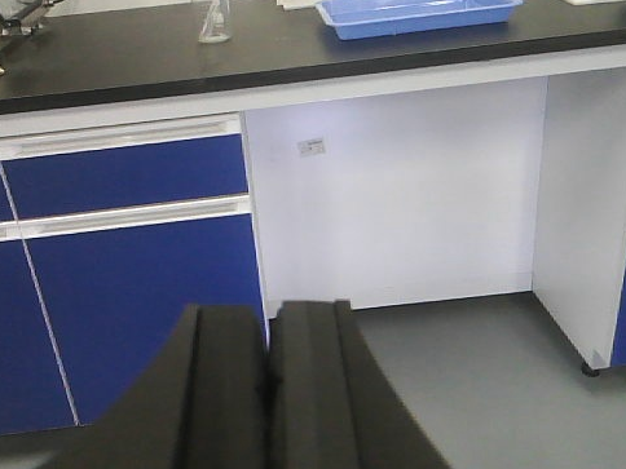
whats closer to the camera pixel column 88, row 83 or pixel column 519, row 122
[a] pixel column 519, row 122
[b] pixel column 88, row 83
b

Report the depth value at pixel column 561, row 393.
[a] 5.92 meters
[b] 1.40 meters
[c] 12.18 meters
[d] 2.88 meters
b

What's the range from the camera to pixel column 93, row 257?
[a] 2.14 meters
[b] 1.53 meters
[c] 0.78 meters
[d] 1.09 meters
d

